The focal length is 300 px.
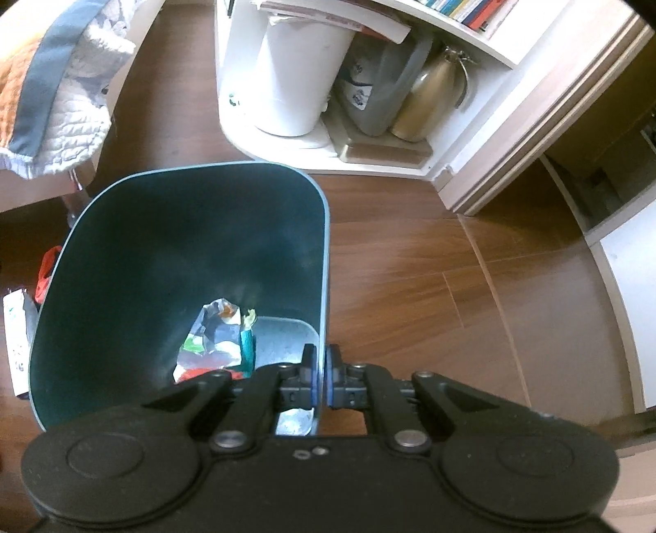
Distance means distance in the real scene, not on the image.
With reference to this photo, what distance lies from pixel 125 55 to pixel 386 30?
42.0cm

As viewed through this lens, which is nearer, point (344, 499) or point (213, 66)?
point (344, 499)

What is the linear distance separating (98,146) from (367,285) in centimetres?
49.0

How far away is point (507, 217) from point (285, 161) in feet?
2.356

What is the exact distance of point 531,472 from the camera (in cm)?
3.7

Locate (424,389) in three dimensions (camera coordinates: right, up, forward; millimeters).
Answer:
(29, -32, 78)

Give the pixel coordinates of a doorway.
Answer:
(595, 164)

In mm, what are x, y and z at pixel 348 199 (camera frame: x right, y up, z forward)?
(58, 167, 640)

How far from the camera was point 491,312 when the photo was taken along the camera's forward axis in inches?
25.37

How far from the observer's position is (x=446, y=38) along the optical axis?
44.8 cm

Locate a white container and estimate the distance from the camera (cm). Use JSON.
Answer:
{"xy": [295, 82], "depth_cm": 51.5}

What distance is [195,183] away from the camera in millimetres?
202

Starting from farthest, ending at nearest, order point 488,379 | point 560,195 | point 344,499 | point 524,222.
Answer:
point 560,195
point 524,222
point 488,379
point 344,499

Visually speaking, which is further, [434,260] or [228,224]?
[434,260]

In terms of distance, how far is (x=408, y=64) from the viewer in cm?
47.0

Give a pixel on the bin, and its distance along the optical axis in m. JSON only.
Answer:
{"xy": [185, 254], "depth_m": 0.275}

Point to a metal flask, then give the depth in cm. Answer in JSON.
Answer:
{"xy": [431, 99], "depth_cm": 57.1}

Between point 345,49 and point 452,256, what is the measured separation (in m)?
0.521

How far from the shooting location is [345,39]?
17.42 inches

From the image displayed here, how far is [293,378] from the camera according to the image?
98mm

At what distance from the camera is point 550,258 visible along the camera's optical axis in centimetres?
85.7
